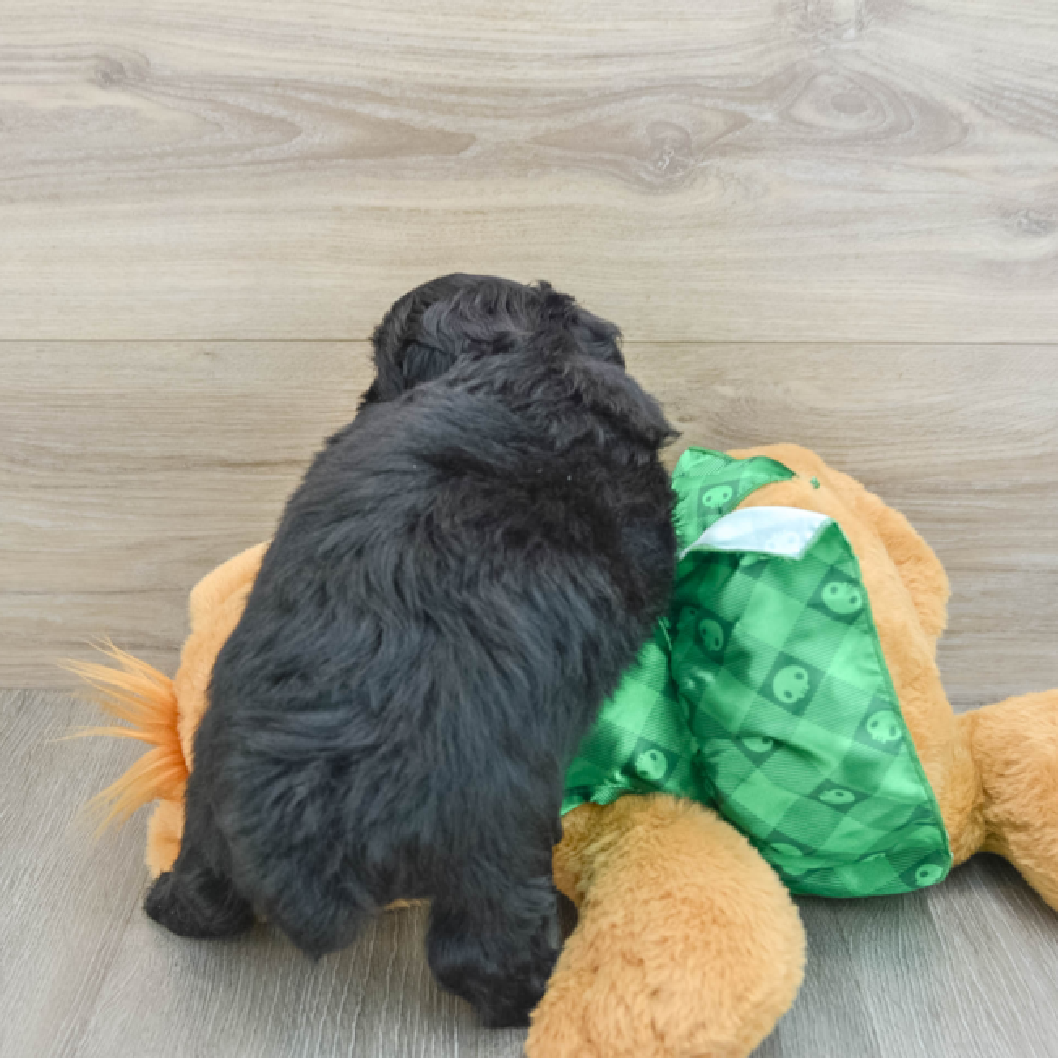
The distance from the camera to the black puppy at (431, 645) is 37cm.
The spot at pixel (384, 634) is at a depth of 37cm.
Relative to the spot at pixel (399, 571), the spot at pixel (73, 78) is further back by 17cm.
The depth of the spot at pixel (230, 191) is 56cm.
